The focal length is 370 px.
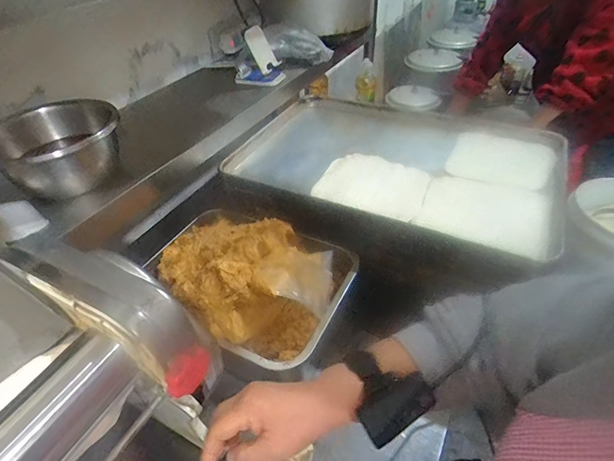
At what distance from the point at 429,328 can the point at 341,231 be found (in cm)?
29.1

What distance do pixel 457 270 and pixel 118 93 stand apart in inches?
30.85

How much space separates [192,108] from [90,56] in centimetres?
21.8

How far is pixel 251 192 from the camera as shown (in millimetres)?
703

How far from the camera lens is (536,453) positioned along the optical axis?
26.9 centimetres

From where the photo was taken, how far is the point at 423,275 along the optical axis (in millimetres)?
626

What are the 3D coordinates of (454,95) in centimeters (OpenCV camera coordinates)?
(89.2, -81.3, 224.2)

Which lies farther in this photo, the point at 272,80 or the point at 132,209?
the point at 272,80

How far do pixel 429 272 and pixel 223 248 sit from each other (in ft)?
1.121

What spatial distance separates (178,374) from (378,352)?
0.643 feet

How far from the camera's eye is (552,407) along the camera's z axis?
10.89 inches

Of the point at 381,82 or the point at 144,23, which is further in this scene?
the point at 381,82

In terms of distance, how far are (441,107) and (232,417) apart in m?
2.368

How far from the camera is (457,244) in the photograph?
0.560 meters

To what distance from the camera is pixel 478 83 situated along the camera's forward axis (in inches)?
65.65

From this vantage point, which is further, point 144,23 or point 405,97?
point 405,97

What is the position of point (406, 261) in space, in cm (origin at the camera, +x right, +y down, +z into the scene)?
(16.8, 5.2, 62.3)

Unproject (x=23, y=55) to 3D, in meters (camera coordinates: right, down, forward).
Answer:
(-0.498, -0.307, 0.652)

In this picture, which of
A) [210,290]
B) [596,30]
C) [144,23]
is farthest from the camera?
[596,30]

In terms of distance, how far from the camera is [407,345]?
0.378 meters

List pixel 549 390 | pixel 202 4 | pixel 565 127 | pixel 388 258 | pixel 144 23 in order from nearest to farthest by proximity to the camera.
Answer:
1. pixel 549 390
2. pixel 388 258
3. pixel 144 23
4. pixel 202 4
5. pixel 565 127

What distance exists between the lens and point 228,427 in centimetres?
34.5

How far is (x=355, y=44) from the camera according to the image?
4.144ft
